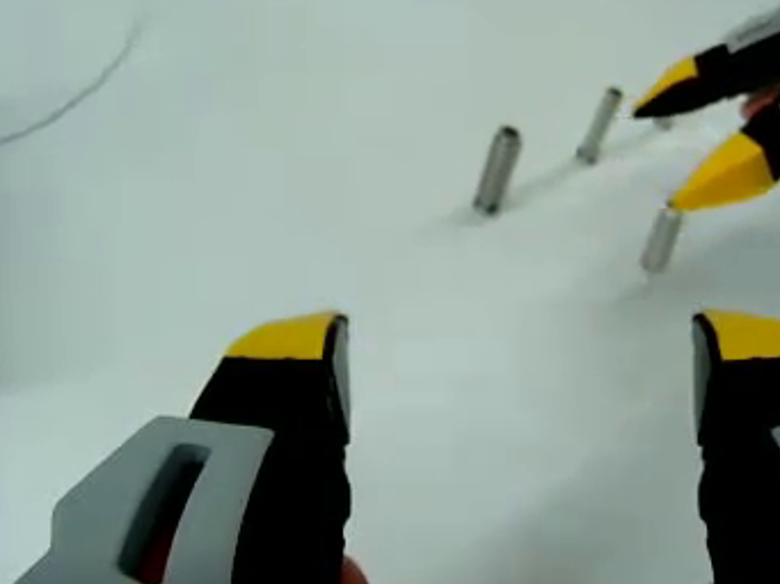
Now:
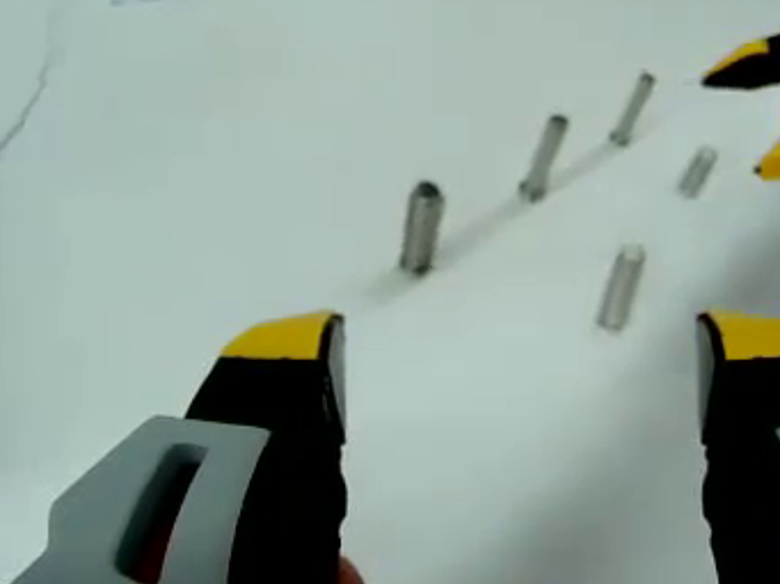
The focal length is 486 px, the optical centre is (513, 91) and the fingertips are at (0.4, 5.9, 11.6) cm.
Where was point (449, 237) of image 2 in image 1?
[516, 184]
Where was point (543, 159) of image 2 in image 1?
[597, 129]
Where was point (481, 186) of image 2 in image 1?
[548, 143]
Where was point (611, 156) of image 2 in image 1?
[654, 133]
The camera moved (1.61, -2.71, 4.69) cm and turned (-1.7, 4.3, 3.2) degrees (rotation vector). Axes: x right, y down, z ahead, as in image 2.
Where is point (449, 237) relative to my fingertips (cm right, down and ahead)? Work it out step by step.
In image 1: (516, 184)
Lens distortion: small
Without the rotation = (516, 184) rotated by (1.7, -4.3, -3.2) degrees = (484, 170)
Disparity in y = 170 - 237 = -67 px
Pixels from centre = 170 - 91 = 79 px
Depth = (focal length × move down - pixels from centre × move ahead) / disparity = (486 × (-2.71) - 79 × 4.69) / (-67) = (-1317.06 - 370.51) / (-67) = -1687.57 / (-67) = 25.2 cm
Right of the camera ≈ -3.4 cm
Down from the camera ≈ 7.8 cm
From the fingertips = (right, down, depth) - fingertips = (-3.4, 7.8, 25.2) - (0.4, 5.9, 11.6) = (-3.8, 1.9, 13.6) cm
Is that point where the fingertips would close? no
